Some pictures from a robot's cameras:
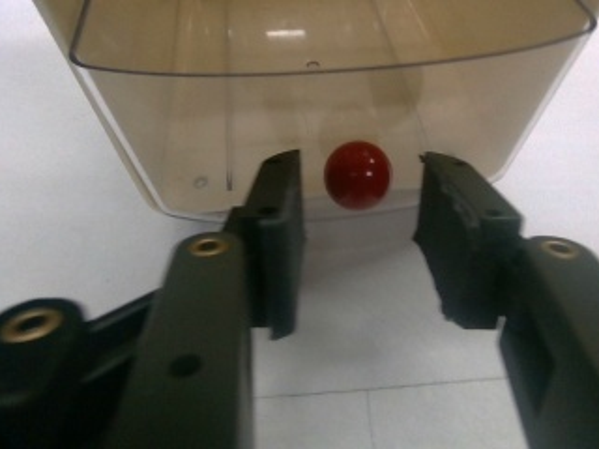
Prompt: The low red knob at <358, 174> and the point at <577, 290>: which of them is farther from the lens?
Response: The low red knob at <358, 174>

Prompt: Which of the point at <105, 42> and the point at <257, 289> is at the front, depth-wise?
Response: The point at <257, 289>

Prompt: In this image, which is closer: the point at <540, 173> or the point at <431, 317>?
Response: The point at <431, 317>

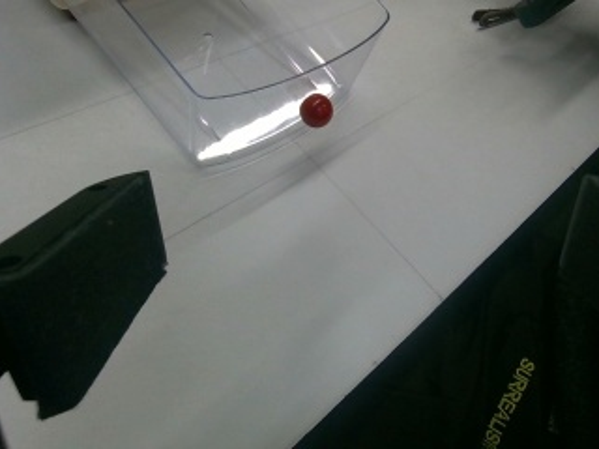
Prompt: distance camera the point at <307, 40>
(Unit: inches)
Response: 11.2 inches

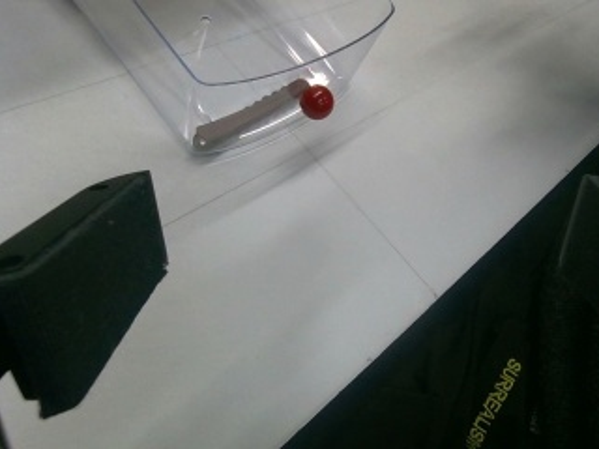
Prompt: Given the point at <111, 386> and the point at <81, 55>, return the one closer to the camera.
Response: The point at <111, 386>

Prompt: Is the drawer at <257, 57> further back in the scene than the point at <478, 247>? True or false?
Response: True

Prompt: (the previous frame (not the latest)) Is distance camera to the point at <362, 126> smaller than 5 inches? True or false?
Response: False

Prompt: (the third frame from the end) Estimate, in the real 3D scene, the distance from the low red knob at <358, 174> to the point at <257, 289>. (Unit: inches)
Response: 1.4 inches

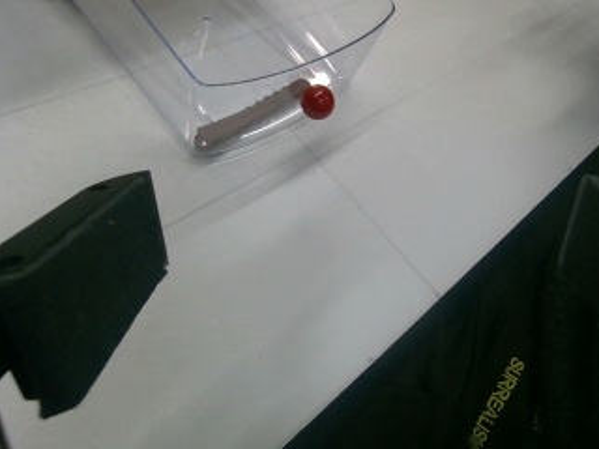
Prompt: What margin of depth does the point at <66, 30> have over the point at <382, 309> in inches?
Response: 1.8 inches

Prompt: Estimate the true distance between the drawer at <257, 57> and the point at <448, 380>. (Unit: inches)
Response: 9.2 inches

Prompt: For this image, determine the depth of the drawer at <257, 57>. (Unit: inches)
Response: 10.1 inches

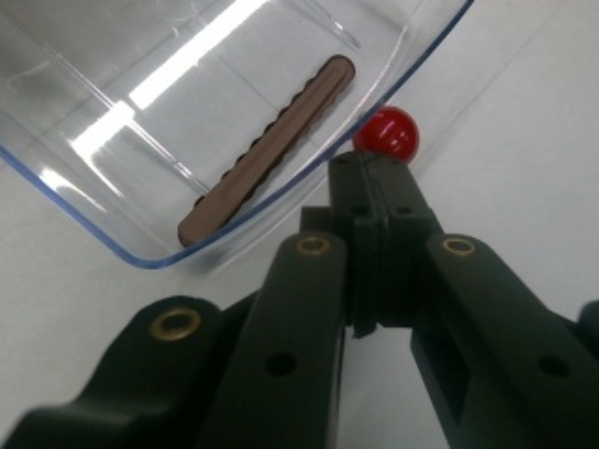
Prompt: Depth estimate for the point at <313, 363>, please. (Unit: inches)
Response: 2.1 inches

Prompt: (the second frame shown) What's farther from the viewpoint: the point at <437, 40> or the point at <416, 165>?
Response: The point at <437, 40>

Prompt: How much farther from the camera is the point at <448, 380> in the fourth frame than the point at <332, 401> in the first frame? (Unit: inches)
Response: 4.6 inches

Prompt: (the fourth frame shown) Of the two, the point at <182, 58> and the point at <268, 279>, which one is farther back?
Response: The point at <182, 58>

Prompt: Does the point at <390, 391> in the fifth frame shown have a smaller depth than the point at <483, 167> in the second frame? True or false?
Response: True

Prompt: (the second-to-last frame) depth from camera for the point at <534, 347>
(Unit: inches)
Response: 9.5 inches

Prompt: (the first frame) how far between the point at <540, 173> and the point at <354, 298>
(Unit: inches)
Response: 3.9 inches

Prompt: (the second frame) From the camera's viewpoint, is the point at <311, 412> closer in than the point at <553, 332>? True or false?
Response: True

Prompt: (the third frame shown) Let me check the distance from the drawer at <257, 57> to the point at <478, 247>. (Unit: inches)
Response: 7.0 inches

